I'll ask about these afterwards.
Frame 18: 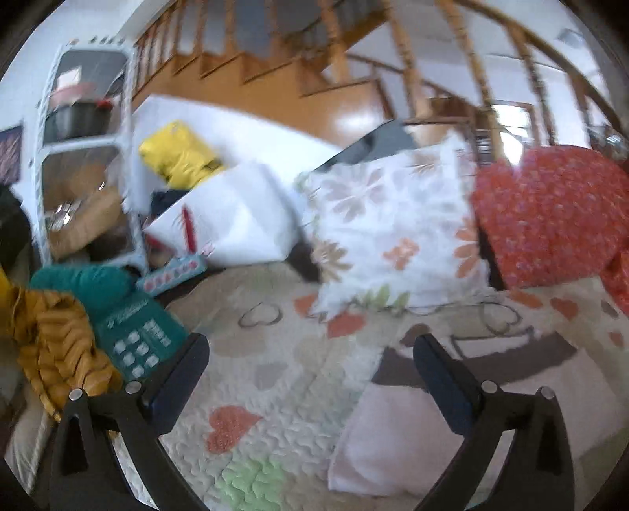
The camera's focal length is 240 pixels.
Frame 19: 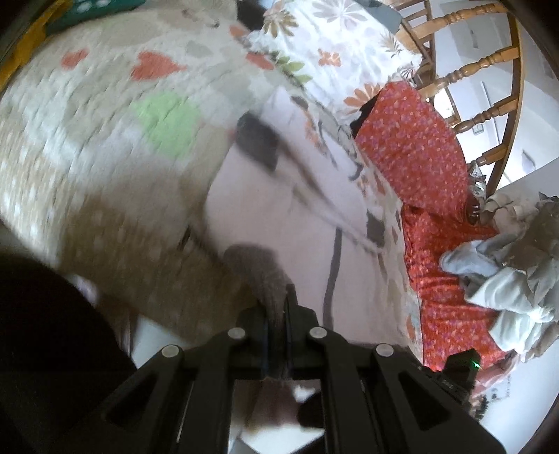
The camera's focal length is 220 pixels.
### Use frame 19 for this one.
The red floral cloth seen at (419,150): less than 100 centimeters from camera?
Yes

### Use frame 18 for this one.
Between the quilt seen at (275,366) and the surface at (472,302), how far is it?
Around 44.0 centimeters

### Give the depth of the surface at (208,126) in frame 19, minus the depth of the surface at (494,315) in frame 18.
-16.8 centimeters

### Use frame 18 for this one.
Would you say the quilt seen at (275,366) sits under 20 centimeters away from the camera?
No

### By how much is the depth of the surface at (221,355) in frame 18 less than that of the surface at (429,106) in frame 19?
7.4 centimeters

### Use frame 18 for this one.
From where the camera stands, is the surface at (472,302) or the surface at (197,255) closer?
The surface at (472,302)

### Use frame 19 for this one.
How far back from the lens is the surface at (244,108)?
Around 30.5 centimeters

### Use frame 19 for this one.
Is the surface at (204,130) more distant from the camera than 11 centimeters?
Yes

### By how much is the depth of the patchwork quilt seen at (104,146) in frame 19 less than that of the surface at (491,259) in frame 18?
36.8 centimeters

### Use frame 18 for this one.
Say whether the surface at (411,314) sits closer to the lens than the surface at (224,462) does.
No

